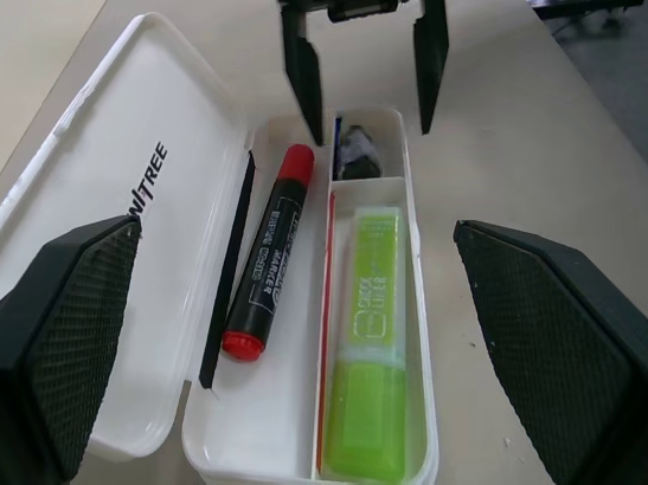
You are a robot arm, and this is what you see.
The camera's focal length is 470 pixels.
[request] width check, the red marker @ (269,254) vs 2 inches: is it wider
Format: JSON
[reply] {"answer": false}
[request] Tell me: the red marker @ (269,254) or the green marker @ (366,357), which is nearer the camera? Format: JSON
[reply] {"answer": "green marker"}
